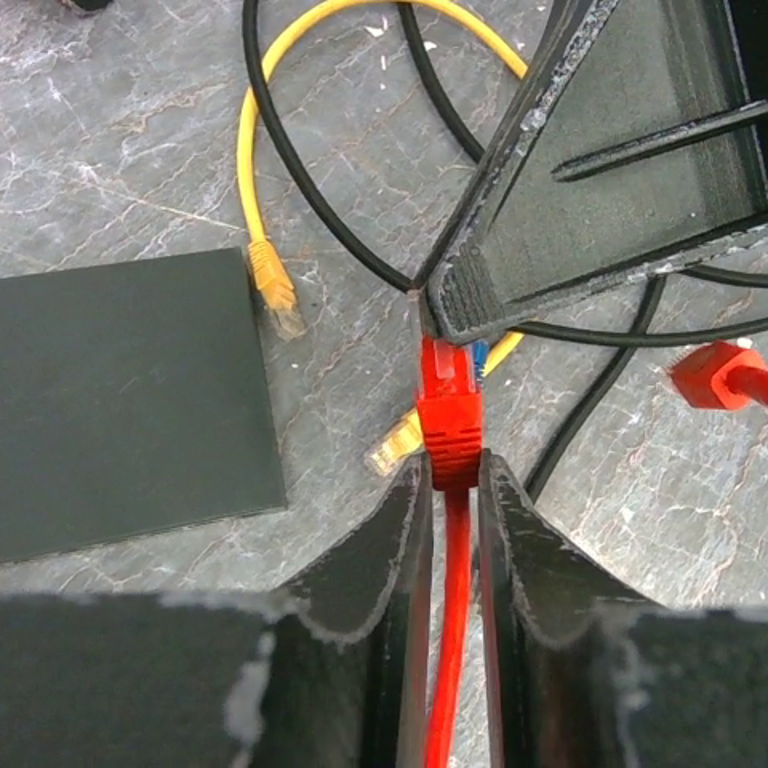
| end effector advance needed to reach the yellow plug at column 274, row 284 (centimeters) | 12.3 |
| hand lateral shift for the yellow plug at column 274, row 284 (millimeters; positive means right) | -73 |
